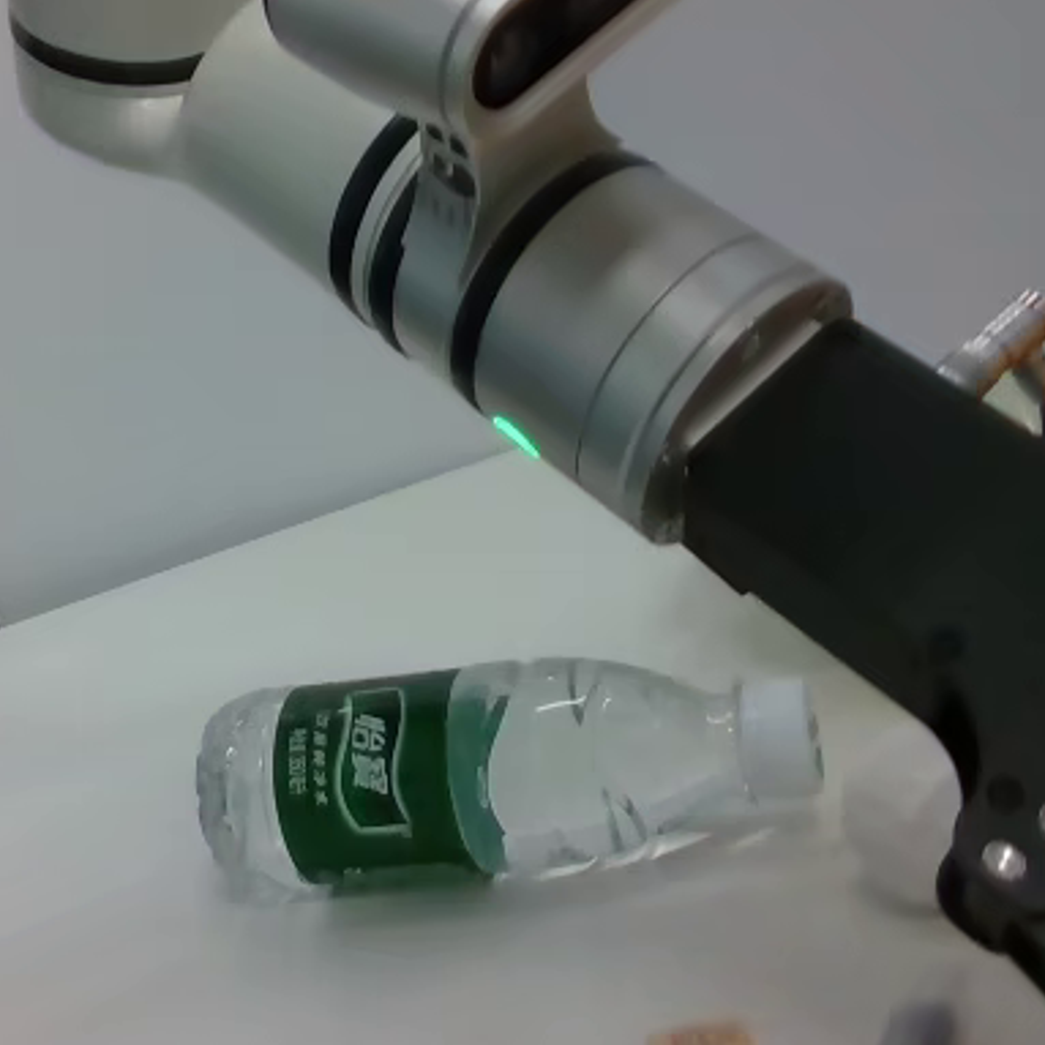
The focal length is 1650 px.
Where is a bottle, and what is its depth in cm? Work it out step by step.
Position in the image: (500, 768)
Edges: (197, 793), (821, 748)
Apparent span = √((821 - 197)² + (793 - 748)²) = 626 px
Physical span ≈ 17.7 cm
Depth = focal length · physical span / apparent span = 1650 · 17.7 / 626 = 46.7 cm
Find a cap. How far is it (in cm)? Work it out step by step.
Position in the image: (778, 727)
Edges: (780, 680), (780, 798)
Apparent span = 798 - 680 = 118 px
Physical span ≈ 3.1 cm
Depth = focal length · physical span / apparent span = 1650 · 3.1 / 118 = 43.3 cm
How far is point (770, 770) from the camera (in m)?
0.442
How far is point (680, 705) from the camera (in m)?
0.452
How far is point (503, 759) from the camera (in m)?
0.452
